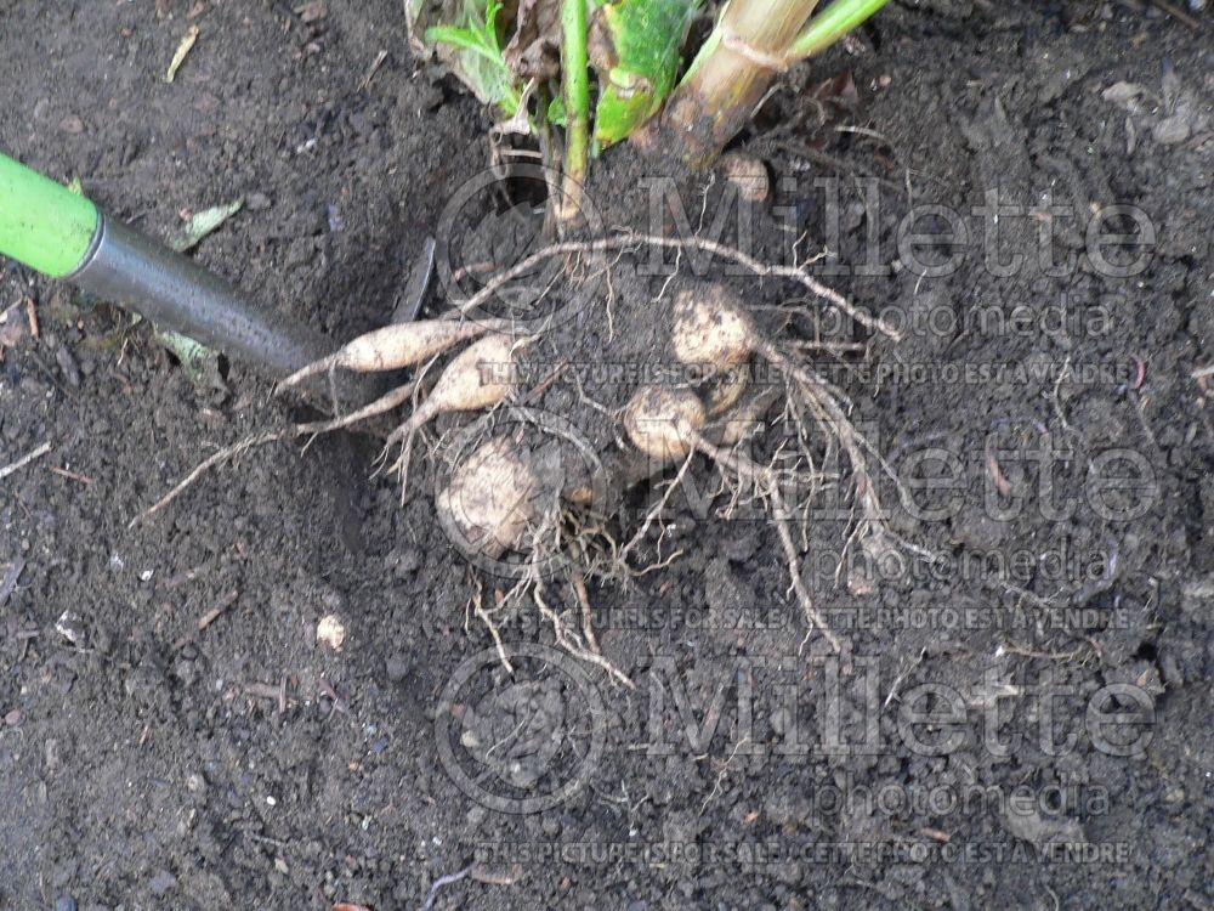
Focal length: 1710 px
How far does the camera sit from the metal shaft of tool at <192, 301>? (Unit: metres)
Approx. 0.893m.

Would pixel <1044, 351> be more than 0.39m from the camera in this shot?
Yes.

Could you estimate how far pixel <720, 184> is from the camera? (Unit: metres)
Approx. 0.952m.

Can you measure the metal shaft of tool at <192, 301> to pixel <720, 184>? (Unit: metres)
Approx. 0.294m.

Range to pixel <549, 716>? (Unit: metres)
Approx. 0.952m.

